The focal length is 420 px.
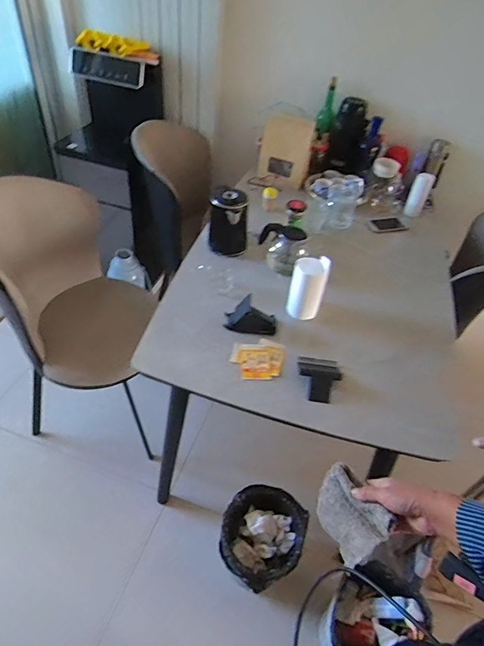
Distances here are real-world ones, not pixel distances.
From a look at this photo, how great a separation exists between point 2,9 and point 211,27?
78.8 centimetres

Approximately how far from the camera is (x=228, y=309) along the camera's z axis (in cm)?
110.4

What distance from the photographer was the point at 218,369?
967 millimetres

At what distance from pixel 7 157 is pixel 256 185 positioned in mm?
1019

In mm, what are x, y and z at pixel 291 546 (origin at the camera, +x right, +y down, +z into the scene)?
(145, 650, 1221)

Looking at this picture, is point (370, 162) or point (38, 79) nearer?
point (370, 162)

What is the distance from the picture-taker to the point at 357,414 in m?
0.916

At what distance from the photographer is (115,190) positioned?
5.984 ft

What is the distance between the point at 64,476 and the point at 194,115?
1.495m

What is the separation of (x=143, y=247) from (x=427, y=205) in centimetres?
115.6

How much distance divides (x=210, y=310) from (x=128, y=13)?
1309 mm

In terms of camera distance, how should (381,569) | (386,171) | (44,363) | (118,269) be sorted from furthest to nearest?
1. (118,269)
2. (386,171)
3. (44,363)
4. (381,569)

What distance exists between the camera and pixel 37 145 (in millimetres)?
1821

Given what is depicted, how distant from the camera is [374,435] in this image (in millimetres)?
886

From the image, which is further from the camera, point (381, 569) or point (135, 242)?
point (135, 242)

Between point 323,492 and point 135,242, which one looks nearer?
point 323,492

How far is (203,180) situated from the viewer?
6.277 feet

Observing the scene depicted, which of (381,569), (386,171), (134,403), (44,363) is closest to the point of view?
(381,569)

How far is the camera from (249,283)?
1.189 meters

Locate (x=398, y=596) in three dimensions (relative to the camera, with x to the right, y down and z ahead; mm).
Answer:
(399, 696, 1069)

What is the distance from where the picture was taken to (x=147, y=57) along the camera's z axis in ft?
5.142

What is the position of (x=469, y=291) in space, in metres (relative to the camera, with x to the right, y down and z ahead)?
(0.694, -0.096, 1.276)

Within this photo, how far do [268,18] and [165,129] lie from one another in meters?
0.608
